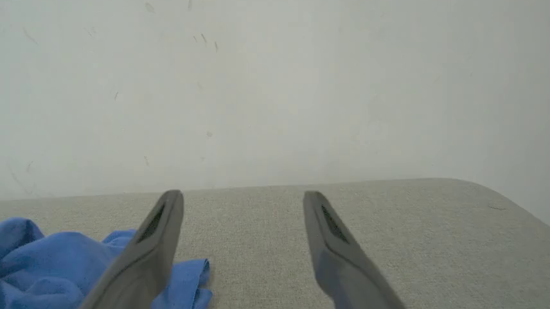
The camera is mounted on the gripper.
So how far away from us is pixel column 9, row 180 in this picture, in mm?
554 mm
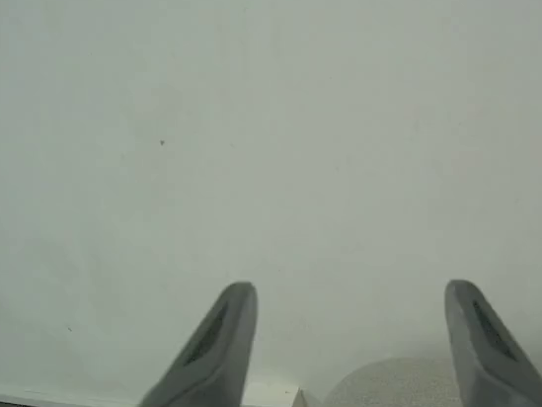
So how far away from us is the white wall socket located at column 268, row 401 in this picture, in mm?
757 mm
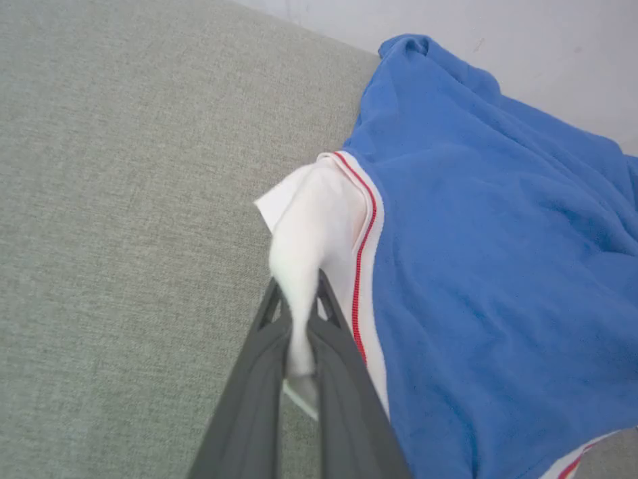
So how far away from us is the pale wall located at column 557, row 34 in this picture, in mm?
416 mm
